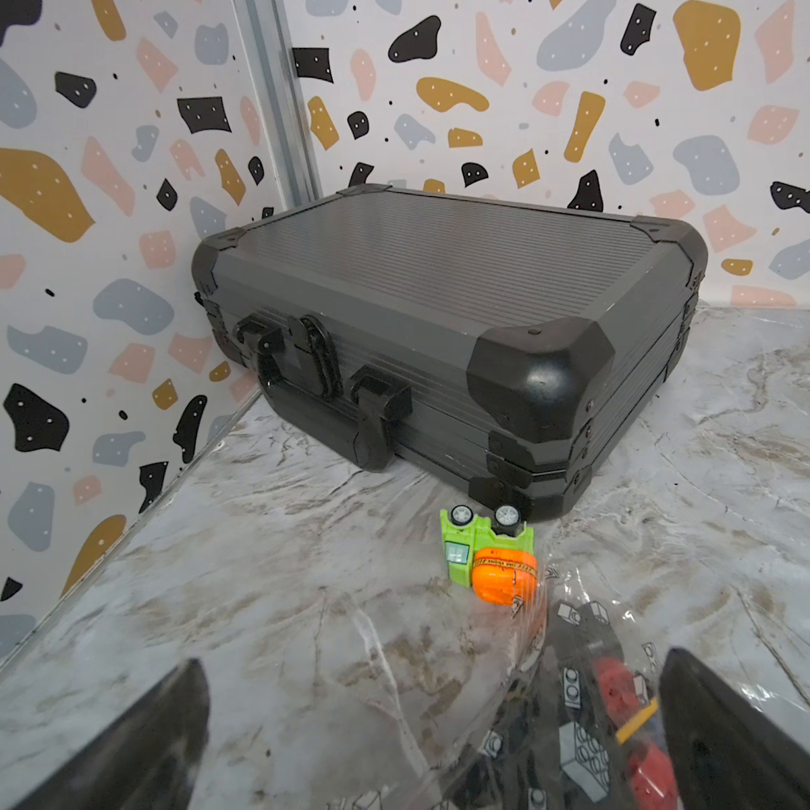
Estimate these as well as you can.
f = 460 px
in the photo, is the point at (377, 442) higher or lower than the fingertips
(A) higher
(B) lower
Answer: A
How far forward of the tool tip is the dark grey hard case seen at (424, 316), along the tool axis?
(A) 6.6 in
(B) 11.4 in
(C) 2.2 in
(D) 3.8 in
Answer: A
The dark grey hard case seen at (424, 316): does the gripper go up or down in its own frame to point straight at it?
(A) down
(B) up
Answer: B
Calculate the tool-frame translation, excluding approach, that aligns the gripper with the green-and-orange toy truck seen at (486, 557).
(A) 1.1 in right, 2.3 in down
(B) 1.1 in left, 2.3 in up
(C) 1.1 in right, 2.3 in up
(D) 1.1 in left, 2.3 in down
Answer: A
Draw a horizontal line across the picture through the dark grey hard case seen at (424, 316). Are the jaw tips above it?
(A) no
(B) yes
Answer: A
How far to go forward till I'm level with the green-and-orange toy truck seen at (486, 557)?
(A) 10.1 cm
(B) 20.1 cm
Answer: A
